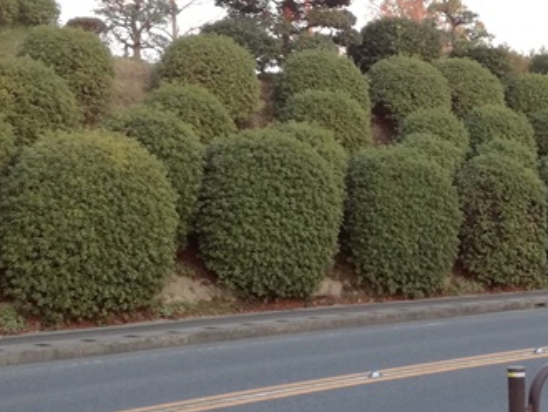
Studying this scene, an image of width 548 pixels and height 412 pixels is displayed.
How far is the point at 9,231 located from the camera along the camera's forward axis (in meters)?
17.0

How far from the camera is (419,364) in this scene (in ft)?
41.4

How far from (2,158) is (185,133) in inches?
133

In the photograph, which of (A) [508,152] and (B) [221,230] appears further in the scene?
(A) [508,152]

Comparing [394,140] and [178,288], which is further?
[394,140]

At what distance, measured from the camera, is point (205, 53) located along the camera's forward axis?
24.5m

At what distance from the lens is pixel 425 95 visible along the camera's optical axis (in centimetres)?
2795

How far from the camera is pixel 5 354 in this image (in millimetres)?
14194

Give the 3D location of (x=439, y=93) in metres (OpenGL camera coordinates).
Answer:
(4.09, 2.79, -28.23)

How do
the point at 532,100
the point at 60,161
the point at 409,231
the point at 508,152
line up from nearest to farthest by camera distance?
the point at 60,161, the point at 409,231, the point at 508,152, the point at 532,100

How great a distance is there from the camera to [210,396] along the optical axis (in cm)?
1079

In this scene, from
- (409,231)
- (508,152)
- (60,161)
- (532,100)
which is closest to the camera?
(60,161)

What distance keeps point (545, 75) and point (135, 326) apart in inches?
703

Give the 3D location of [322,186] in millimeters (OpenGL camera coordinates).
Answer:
(856, 334, -20048)

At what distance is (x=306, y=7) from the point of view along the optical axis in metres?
37.4

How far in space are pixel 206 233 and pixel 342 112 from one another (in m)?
6.00

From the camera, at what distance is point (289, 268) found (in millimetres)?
19718

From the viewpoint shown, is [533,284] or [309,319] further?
[533,284]

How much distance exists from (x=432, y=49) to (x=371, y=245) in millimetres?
11369

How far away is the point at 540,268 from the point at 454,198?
2979 mm

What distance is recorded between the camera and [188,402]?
10.4m

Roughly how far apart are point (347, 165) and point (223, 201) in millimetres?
3271

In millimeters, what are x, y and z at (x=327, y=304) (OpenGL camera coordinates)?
(977, -1780, -20760)
